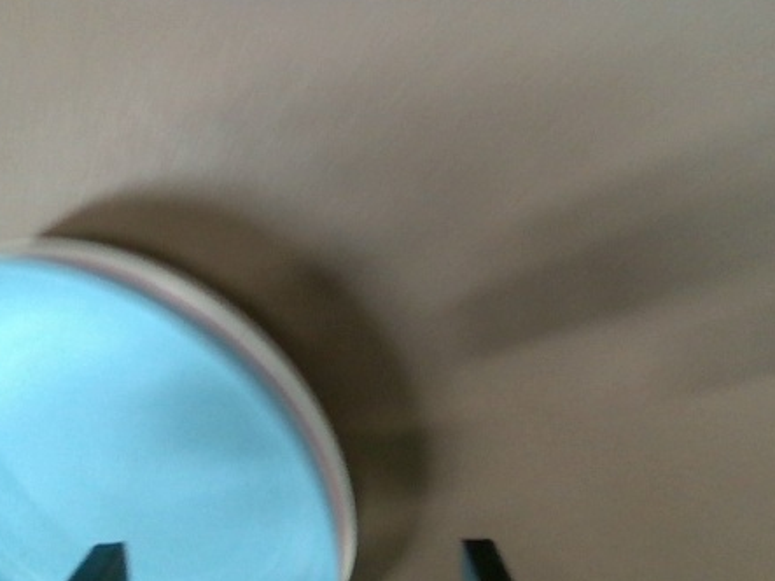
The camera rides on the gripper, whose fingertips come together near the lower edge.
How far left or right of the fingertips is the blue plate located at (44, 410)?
left 0.099 m
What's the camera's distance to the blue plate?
approximately 0.251 m
